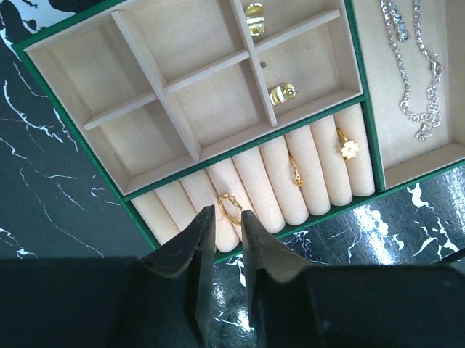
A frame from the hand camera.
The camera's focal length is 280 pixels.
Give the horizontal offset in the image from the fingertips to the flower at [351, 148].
68mm to the right.

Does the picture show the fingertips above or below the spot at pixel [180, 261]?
Above.

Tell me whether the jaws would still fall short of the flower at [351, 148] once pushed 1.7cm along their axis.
Yes.

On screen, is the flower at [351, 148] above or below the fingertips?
Above.

